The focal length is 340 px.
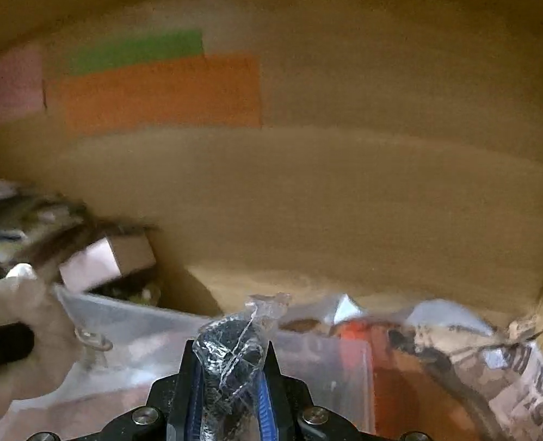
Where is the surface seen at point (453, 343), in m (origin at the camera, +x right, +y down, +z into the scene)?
(0.206, 0.125, 0.314)

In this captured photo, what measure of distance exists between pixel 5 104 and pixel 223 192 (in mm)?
301

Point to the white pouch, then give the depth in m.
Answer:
(52, 336), 0.137 m

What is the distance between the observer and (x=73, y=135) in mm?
307

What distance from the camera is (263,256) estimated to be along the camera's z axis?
326mm

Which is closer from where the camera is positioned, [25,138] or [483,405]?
[483,405]

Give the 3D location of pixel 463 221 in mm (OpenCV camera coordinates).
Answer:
(179, -5, 277)

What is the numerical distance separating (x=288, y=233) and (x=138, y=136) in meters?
0.170

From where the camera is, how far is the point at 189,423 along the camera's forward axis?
0.222ft

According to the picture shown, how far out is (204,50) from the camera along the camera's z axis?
261 millimetres

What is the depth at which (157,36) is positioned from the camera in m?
0.259

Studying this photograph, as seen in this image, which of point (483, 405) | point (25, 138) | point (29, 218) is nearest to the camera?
point (483, 405)

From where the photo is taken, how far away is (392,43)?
0.769ft

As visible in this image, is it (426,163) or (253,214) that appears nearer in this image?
(426,163)

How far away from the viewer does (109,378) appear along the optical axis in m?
0.244

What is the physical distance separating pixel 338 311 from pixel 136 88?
0.961ft

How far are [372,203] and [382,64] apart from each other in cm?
12.0

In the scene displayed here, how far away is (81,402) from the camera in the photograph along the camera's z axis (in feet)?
0.709
